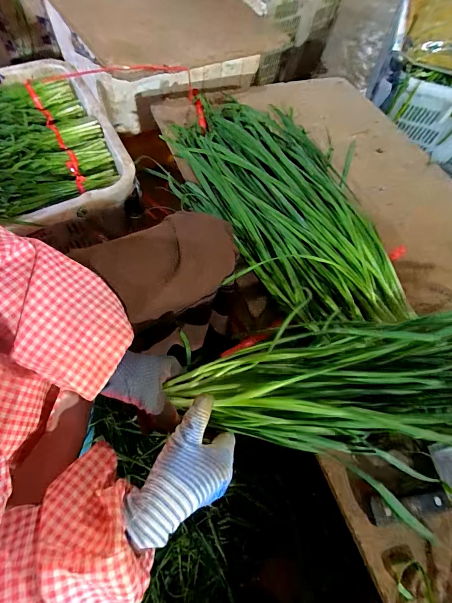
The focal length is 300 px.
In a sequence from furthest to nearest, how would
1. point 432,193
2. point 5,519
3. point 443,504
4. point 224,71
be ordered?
point 224,71, point 432,193, point 443,504, point 5,519

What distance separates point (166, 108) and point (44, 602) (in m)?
0.759

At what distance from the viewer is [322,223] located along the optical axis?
466mm

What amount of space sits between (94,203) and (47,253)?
9.06 inches

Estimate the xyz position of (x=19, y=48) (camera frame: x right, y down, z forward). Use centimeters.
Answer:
(-78.1, -95.6, 105.5)

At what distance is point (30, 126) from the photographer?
1.833 ft

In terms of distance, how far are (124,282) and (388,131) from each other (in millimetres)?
701

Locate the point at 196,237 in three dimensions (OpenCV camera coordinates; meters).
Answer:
(-0.041, -0.088, 0.400)

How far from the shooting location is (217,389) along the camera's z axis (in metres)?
0.359

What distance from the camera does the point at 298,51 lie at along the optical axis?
1213mm

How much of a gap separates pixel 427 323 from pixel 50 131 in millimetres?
749

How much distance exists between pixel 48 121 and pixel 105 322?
559mm

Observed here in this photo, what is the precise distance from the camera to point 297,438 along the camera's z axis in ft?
1.224

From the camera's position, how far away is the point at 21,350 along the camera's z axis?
29.6 cm

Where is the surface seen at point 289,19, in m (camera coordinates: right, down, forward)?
(0.226, -1.022, 1.067)

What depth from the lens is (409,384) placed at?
0.399 meters

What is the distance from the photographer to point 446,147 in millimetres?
916

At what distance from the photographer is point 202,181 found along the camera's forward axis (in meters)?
0.526

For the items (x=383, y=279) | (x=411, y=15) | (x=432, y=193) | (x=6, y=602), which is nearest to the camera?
(x=6, y=602)

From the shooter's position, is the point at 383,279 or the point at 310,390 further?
the point at 383,279

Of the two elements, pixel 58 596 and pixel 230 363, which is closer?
pixel 58 596

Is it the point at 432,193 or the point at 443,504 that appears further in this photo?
the point at 432,193

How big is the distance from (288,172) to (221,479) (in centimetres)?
44.4
